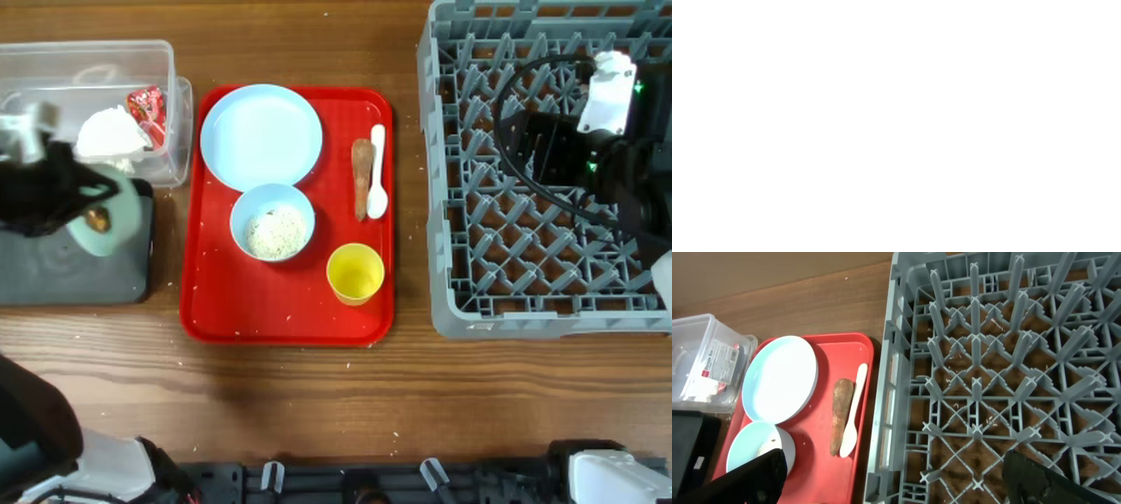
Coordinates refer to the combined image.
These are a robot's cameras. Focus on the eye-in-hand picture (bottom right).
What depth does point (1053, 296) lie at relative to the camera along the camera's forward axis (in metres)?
0.326

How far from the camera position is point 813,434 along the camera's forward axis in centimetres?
40.0

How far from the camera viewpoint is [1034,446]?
282 mm

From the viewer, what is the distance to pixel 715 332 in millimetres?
449

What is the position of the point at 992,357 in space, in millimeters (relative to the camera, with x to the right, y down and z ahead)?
(146, -30, 336)

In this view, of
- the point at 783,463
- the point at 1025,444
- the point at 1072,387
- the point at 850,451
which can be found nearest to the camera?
the point at 783,463

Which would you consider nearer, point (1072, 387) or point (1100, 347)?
point (1072, 387)

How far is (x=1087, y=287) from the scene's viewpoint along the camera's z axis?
12.45 inches

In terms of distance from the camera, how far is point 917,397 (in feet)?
1.134

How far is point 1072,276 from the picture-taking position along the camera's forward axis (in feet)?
1.104

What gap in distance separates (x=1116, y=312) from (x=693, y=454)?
0.716 metres

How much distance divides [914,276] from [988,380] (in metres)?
0.211

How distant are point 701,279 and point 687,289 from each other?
0.314 ft

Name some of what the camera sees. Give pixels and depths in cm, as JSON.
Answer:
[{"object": "dishwasher rack", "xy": [988, 357], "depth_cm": 33.8}]

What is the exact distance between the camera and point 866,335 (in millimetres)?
434

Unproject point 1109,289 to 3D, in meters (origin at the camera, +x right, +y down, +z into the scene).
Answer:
(0.294, -0.121, 0.309)

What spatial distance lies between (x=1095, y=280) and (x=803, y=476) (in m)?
0.526

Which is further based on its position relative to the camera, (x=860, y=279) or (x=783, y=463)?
(x=860, y=279)
